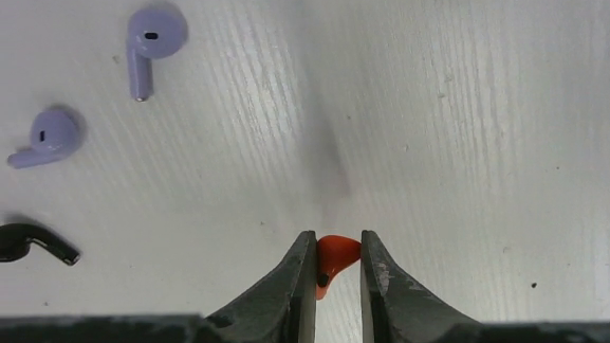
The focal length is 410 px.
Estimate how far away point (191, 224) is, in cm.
17.3
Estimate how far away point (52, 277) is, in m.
0.185
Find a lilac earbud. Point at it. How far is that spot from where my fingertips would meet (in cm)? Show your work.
Where the fingertips would meet: pixel (338, 240), depth ≈ 14.9 cm
Lilac earbud: pixel (55, 133), depth ≈ 14.4 cm
Ahead = object depth - fingertip depth = 14.4 - 14.9 = -0.5 cm
Right of the fingertips ≈ -10.0 cm
Down from the fingertips ≈ -3.8 cm
Straight-line distance = √(ahead² + right² + down²) = √((-0.5)² + (-10.0)² + (-3.8)²) = 10.7 cm
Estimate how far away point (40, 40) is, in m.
0.139
